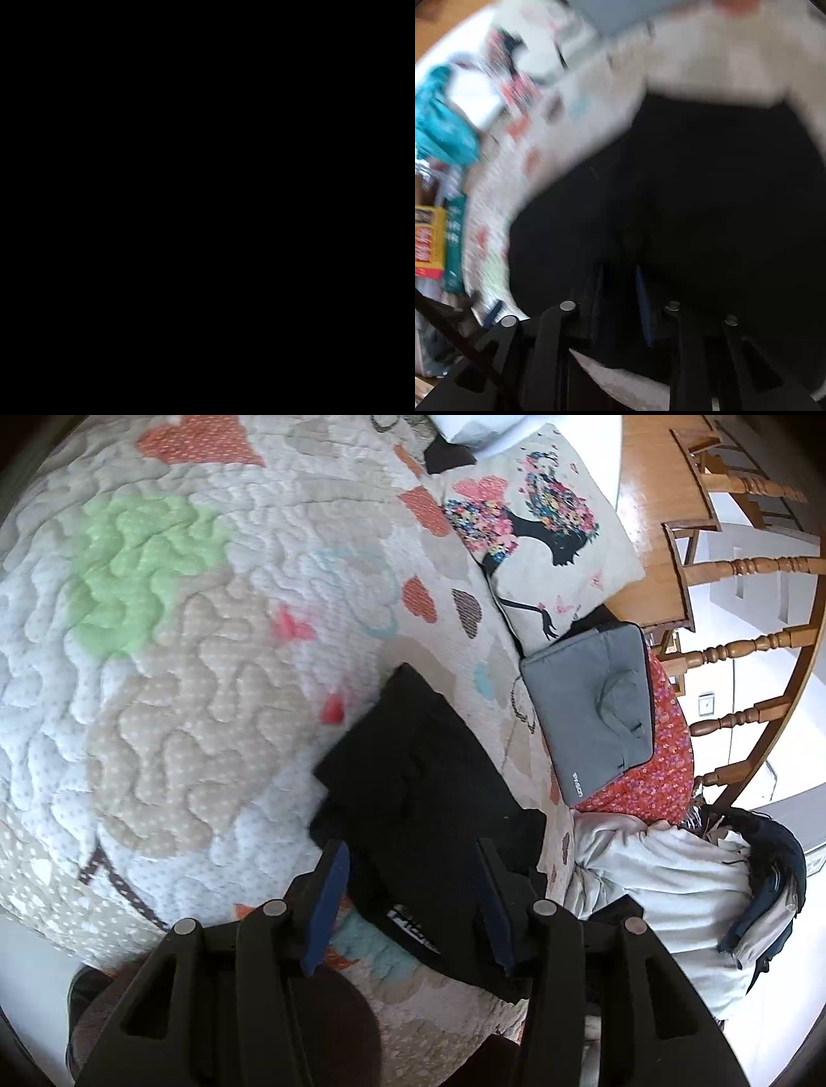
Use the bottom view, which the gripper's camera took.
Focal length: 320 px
> Can you tell how far the grey laptop bag located at (594, 721) is from the camera?
58.8 centimetres.
> Of the spot at (431, 834) and the heart-patterned quilt located at (170, 685), is the latter farther from the camera? Write 1 for yes and 0 for no.
0
> Q: distance between the heart-patterned quilt located at (170, 685) and the spot at (469, 500)?
47.9 centimetres.
> The printed pillow located at (543, 534) farther than the black pants located at (429, 798) by?
15.4 centimetres.
> I need to know which is nearer the camera, the spot at (482, 600) or the spot at (335, 536).
The spot at (335, 536).
> Figure out whether the spot at (365, 797) or the spot at (327, 882) is nearer the camera.
The spot at (327, 882).
